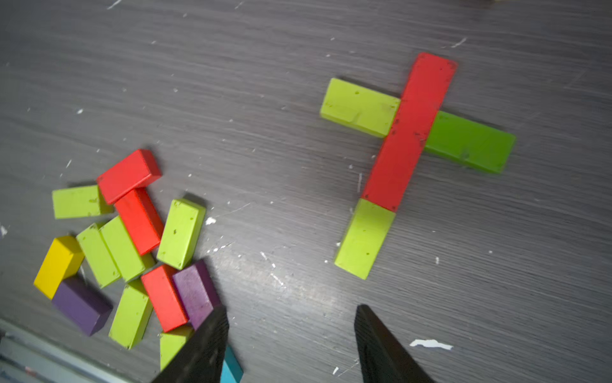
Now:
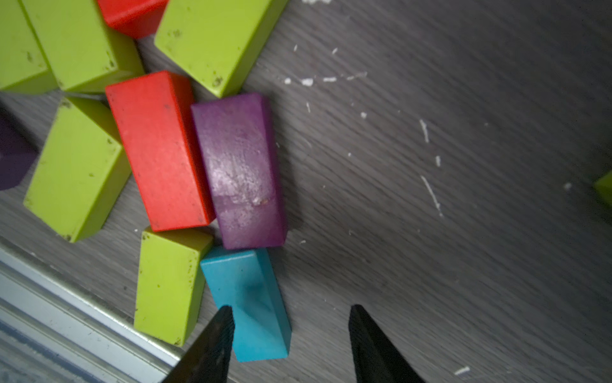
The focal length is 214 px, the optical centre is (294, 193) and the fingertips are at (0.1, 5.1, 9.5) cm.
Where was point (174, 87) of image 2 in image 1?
[165, 270]
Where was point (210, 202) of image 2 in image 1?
[185, 311]
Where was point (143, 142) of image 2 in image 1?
[156, 293]
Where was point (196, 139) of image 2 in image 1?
[176, 287]
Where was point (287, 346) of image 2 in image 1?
[238, 379]
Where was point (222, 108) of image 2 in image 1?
[185, 271]
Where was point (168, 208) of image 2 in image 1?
[169, 318]
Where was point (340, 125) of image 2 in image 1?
[232, 262]
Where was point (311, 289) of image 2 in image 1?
[244, 342]
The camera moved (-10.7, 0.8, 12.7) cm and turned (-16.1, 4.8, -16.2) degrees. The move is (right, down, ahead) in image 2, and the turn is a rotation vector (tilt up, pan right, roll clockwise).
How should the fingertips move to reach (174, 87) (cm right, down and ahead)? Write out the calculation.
Same point in image 1: (165, 270)
Lens distortion: small, but non-square pixels can throw off triangulation
Depth by eye ≈ 8.3 cm
Right of the camera ≈ -4.6 cm
Down from the camera ≈ -3.8 cm
From the fingertips = (right, down, depth) - fingertips = (-4.6, -3.8, 8.3) - (0.1, 5.1, 9.5) = (-4.7, -8.9, -1.2) cm
Between the fingers? no
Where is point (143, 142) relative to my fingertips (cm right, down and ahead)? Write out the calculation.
Same point in image 1: (156, 293)
Lens distortion: small, but non-square pixels can throw off triangulation
Depth by eye ≈ 8.8 cm
Right of the camera = (x - centre x) · depth / focal length = (143 - 294) · 8.8 / 214 = -6.2 cm
Down from the camera = (y - centre y) · depth / focal length = (142 - 193) · 8.8 / 214 = -2.1 cm
From the fingertips = (right, down, depth) - fingertips = (-6.2, -2.1, 8.8) - (0.1, 5.1, 9.5) = (-6.3, -7.2, -0.7) cm
Between the fingers? no
